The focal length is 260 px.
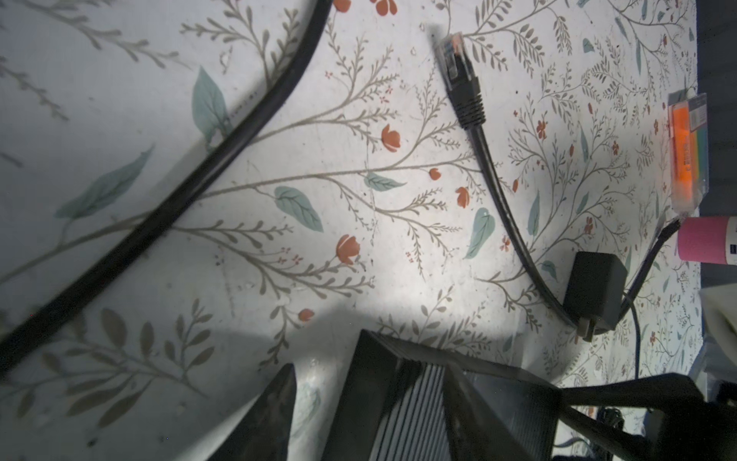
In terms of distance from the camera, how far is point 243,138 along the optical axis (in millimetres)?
87

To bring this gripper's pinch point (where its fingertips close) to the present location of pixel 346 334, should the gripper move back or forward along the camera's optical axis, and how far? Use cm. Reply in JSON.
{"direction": "forward", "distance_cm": 2.1}

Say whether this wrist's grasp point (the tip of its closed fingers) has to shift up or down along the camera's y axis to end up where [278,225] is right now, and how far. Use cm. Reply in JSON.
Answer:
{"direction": "up", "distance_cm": 5.3}

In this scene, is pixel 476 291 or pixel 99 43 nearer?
pixel 99 43

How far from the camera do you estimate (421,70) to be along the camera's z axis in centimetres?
13.2

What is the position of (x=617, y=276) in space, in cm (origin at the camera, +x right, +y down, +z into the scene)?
(19.7, 3.3, 20.4)

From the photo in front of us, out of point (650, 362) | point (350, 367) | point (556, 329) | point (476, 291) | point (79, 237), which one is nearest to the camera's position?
point (79, 237)

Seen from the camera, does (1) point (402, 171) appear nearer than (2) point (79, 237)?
No

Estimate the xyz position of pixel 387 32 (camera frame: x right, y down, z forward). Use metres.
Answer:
(0.009, -0.087, 0.121)

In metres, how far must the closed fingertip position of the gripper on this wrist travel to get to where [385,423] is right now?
0.017

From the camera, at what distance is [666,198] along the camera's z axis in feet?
1.133

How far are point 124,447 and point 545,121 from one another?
0.272 meters

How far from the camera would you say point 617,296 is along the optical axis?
20.5 centimetres

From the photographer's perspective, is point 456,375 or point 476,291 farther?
point 476,291

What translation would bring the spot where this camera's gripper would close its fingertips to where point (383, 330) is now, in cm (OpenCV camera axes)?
(0.8, -0.6, 3.1)

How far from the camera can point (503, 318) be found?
0.173 metres

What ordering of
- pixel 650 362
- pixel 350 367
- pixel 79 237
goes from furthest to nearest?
pixel 650 362 → pixel 350 367 → pixel 79 237

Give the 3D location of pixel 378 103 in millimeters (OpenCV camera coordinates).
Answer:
(5, -55, 120)

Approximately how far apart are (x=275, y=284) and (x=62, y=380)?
0.060 meters

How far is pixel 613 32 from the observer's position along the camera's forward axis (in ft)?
0.807

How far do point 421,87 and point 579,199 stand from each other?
7.22 inches

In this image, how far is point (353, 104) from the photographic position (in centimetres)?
11.3

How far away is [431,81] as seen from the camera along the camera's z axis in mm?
136

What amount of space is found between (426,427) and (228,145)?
0.124m

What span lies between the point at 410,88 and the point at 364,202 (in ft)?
0.195

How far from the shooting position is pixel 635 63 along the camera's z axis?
0.905 ft

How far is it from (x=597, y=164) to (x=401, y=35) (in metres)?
0.228
